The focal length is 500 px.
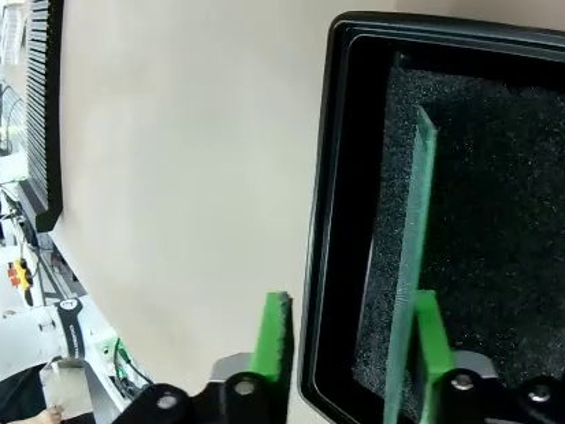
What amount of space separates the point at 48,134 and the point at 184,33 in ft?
1.407

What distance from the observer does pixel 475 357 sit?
0.375 feet

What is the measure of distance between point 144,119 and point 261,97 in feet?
0.588

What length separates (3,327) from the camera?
2.728 feet

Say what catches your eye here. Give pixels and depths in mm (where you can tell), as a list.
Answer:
- tray (330,174): 205 mm
- board (409,256)

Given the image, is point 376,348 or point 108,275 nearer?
point 376,348

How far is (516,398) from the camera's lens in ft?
0.310

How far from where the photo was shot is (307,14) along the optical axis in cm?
24.1

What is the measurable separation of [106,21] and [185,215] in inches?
9.80

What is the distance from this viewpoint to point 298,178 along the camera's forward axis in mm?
268

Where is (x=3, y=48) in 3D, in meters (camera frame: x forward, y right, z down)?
(1.920, -1.299, -0.718)

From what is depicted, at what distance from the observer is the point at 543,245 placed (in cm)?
15.3

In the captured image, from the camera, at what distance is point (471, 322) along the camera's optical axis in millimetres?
182

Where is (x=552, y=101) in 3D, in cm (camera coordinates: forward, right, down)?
(14.0, 8.7, -3.5)

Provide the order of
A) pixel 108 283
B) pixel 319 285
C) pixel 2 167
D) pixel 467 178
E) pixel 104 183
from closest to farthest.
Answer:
pixel 467 178
pixel 319 285
pixel 104 183
pixel 108 283
pixel 2 167

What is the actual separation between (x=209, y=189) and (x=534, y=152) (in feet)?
0.783

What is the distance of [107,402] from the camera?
44.28 inches

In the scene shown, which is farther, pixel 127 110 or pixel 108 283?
pixel 108 283
